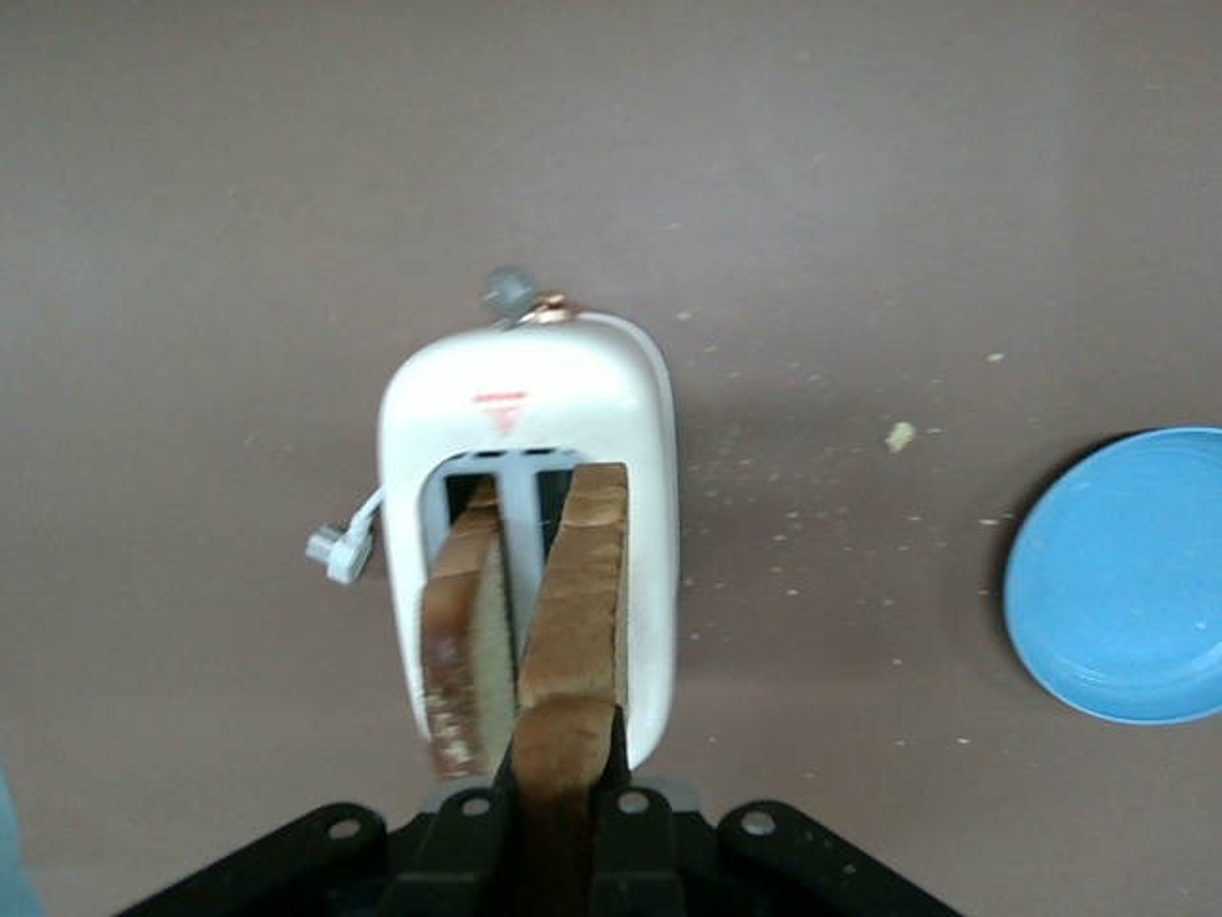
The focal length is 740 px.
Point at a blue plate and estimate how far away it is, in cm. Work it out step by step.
Position in the image: (1114, 572)
Opposite edges: (1113, 446), (1113, 719)
Size in pixels = 719 - 446 = 273 px
Actual size ≈ 18.3 cm
Distance from the camera = focal length × actual size / size in pixels = 740 × 18.3 / 273 = 49.6 cm
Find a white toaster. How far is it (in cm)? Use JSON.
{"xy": [548, 390], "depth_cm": 31.2}
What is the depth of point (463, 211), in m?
0.452
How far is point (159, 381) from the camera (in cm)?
48.6
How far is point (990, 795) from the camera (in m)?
0.522
